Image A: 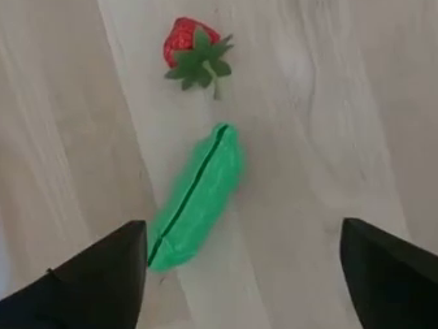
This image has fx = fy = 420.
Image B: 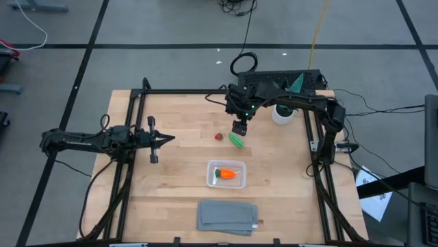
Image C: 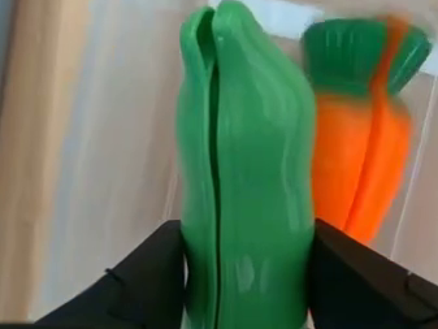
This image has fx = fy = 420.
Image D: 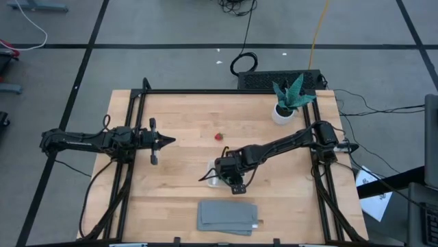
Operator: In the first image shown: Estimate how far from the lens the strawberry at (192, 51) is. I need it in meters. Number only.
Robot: 0.229
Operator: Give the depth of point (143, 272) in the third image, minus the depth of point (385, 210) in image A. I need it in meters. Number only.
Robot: -0.186
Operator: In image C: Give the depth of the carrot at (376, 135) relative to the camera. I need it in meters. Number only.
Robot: 0.119
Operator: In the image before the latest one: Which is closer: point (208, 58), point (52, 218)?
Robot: point (208, 58)
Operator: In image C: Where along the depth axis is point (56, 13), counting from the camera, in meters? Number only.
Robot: 0.160
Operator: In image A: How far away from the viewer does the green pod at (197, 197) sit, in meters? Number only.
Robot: 0.236
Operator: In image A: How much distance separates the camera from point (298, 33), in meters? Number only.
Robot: 0.256
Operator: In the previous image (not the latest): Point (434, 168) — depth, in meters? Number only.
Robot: 0.155
